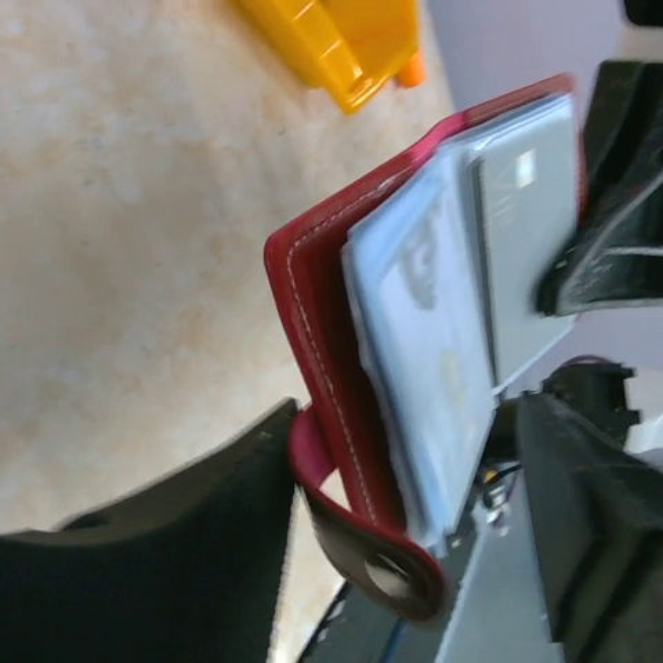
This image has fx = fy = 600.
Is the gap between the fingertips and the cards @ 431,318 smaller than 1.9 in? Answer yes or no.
yes
